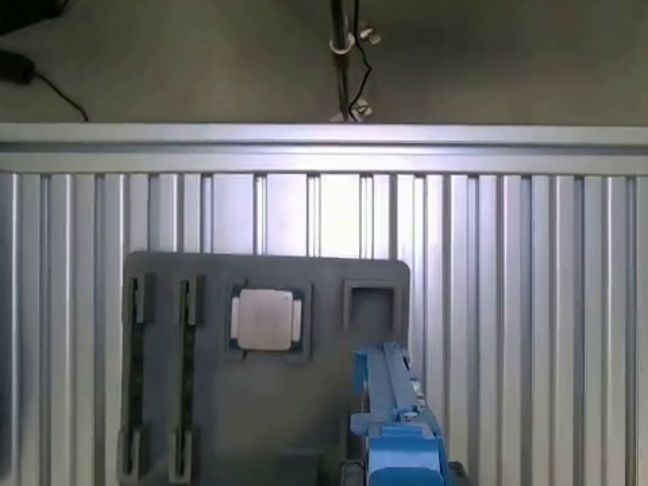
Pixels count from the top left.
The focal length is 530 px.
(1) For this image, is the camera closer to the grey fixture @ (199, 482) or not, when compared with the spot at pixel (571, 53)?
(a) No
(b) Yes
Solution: b
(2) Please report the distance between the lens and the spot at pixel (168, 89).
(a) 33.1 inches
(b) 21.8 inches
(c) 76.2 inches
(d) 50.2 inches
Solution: d
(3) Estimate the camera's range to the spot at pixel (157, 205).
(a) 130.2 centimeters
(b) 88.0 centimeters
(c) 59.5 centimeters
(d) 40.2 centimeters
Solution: d
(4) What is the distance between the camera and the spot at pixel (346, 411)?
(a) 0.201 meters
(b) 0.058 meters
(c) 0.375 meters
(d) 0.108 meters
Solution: c
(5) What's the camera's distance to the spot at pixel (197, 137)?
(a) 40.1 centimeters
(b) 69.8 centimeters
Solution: a
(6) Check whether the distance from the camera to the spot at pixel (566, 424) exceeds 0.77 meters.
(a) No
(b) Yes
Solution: a
